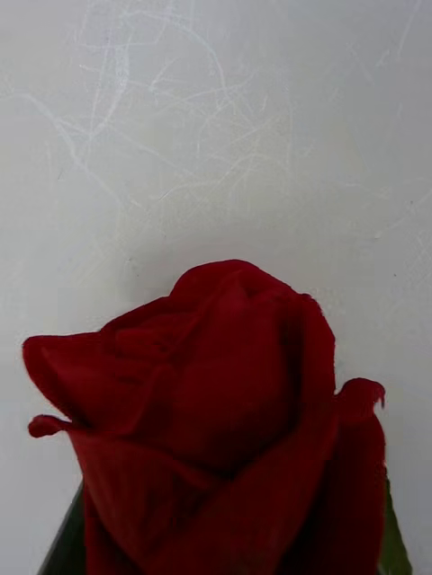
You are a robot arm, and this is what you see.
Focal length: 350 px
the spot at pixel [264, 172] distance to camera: 111 millimeters
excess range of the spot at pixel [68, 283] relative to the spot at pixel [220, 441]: 28 millimeters
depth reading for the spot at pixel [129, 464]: 79 millimeters
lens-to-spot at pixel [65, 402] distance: 94 millimeters
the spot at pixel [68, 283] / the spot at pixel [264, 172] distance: 72 millimeters
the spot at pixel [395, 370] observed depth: 112 millimeters
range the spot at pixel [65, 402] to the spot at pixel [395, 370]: 99 millimeters
